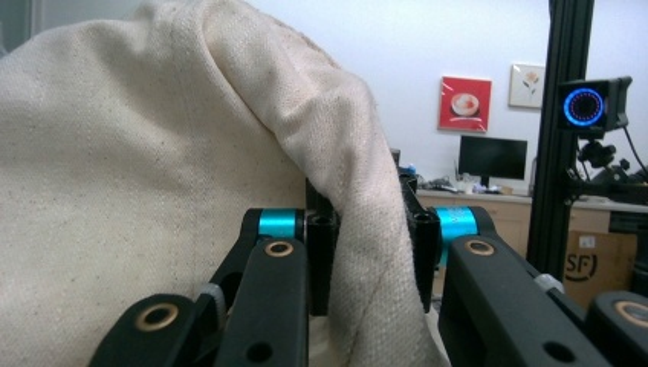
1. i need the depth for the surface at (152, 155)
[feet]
0.5
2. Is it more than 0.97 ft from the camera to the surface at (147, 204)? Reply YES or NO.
NO
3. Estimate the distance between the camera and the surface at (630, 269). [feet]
7.9
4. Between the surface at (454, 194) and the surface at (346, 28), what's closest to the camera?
surface at (454, 194)
